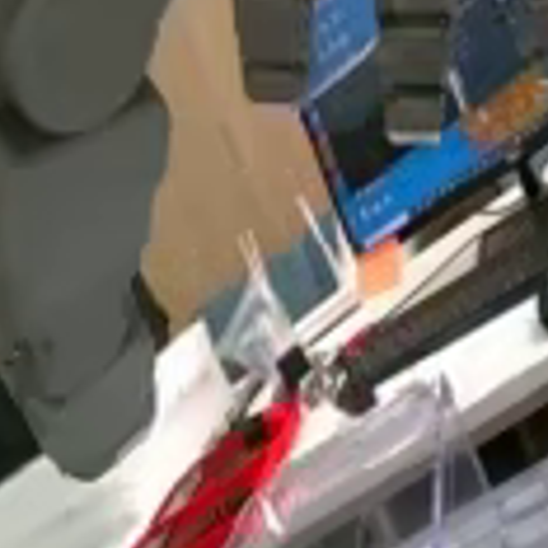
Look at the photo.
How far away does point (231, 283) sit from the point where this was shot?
114in

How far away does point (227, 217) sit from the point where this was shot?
113in

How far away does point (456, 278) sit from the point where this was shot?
35in

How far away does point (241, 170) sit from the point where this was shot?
111in

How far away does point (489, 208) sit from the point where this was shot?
46in

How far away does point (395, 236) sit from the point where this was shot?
38in

